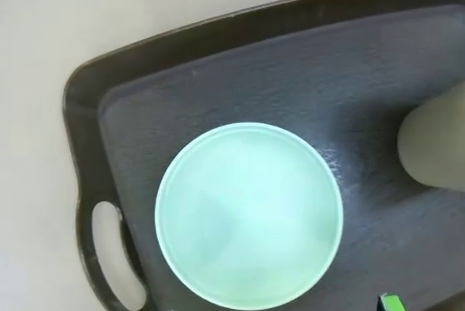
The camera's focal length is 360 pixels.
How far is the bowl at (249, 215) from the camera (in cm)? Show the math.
Actual size ≈ 12.9 cm
Edge pixels: (249, 122), (249, 310)
Size in the image = 310 − 122 = 188 px
Distance = focal length × actual size ÷ size in the image = 360 × 12.9 ÷ 188 = 24.7 cm
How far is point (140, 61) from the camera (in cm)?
25.5
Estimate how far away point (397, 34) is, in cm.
29.1
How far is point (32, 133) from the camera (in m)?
0.247
